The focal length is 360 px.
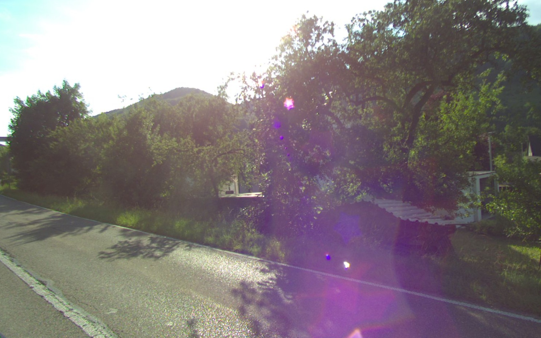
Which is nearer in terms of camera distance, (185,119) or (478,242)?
(478,242)

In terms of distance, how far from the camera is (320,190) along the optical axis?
30.4 feet

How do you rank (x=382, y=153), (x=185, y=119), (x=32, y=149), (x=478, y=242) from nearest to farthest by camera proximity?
(x=382, y=153), (x=478, y=242), (x=185, y=119), (x=32, y=149)

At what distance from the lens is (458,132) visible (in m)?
10.8

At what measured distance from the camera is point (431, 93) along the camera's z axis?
11.0 metres

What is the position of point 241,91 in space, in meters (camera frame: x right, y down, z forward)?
(-0.92, -2.45, 11.84)

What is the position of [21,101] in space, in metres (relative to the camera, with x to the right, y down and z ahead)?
(-19.06, -5.06, 28.99)

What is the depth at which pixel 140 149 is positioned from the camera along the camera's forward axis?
1750 cm

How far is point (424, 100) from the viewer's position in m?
11.0

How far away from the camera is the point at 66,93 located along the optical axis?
97.1 feet

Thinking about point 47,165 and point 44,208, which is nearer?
point 44,208

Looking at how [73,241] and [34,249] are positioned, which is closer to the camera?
[34,249]

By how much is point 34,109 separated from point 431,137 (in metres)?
29.5

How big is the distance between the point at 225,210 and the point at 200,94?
11.7m

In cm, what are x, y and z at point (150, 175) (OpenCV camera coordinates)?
(-562, 29, 1742)

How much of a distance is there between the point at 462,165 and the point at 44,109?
30.2m

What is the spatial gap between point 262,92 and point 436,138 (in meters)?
5.52

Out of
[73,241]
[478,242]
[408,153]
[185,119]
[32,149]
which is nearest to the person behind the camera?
[73,241]

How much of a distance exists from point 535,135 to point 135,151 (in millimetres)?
86520

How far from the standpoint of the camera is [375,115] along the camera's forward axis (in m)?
13.8

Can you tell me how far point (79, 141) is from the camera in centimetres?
2563

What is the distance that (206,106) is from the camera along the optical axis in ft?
67.9

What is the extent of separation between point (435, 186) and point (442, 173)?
1372 mm
